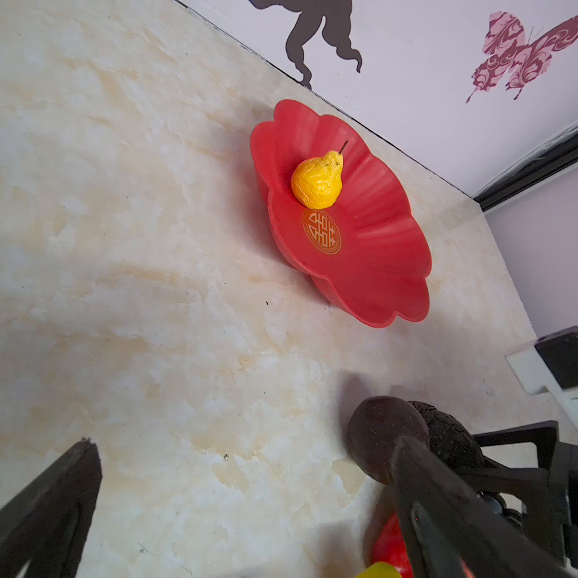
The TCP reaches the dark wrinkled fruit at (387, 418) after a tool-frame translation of 11.1 centimetres right, 11.4 centimetres down and 11.3 centimetres forward.
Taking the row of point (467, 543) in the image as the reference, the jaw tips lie above it.
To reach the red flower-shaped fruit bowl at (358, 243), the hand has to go right.
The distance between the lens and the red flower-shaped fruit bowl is 40.0 centimetres.
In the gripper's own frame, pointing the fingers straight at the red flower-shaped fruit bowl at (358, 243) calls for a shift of 14.4 centimetres right and 5.8 centimetres down.
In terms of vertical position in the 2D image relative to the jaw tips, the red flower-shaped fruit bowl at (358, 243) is further up.
